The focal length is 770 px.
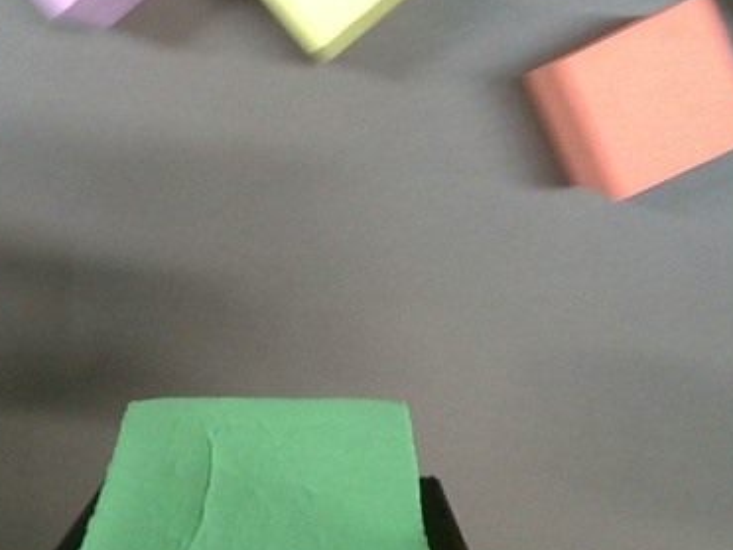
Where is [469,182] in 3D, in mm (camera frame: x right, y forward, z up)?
(49, 364, 44)

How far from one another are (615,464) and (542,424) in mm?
42

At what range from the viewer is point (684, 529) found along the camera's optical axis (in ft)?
1.309

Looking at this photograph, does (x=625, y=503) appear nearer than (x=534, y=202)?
No

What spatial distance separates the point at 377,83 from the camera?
1.166 feet

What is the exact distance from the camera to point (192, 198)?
367 mm

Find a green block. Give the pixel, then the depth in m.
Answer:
[249, 531], 0.123 m

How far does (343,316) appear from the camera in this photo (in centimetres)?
37.8

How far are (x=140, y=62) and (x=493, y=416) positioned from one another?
24.4cm

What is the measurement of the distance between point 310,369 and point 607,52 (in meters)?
0.201

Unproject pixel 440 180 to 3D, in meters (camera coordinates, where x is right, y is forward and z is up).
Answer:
(0.035, 0.364, 0.045)

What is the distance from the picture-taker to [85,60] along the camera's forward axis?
0.353 meters

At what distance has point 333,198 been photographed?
0.366 meters

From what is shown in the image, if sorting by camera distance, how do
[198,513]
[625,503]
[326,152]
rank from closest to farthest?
[198,513] < [326,152] < [625,503]

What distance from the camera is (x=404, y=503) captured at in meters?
0.132

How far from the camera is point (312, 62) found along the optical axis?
35.4 cm

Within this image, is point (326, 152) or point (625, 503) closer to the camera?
point (326, 152)

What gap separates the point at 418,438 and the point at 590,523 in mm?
97
